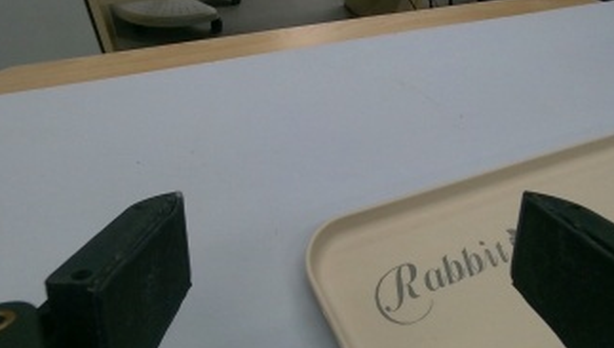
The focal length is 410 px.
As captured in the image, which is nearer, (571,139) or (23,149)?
(23,149)

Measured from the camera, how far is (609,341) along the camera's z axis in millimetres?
71

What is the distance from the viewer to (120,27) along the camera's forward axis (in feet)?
5.751

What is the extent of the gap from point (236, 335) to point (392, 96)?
9.61 inches

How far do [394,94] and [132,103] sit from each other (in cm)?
22.0

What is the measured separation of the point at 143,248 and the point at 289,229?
0.169 meters

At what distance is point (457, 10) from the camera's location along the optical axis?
559 mm

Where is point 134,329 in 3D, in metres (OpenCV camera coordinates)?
(-0.031, 0.028, 0.072)

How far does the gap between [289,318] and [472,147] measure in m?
0.192

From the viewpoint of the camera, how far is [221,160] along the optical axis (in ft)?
0.946

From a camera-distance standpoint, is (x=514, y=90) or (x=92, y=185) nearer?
(x=92, y=185)

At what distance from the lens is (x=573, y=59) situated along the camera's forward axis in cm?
42.2

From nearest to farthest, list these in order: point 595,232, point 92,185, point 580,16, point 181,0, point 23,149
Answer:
1. point 595,232
2. point 92,185
3. point 23,149
4. point 580,16
5. point 181,0

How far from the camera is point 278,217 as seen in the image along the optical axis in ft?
0.821

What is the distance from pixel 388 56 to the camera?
41.6 cm

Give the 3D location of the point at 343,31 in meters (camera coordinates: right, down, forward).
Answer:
(0.043, -0.168, 0.494)

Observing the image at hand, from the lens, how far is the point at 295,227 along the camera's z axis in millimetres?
244

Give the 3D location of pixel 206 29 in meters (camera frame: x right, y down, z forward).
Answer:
(-0.427, -0.611, 1.771)

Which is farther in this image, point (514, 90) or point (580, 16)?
point (580, 16)

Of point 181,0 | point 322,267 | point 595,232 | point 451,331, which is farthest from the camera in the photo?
point 181,0

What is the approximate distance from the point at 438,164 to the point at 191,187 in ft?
0.559

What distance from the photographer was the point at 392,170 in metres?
0.286

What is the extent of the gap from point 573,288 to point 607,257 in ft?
0.038
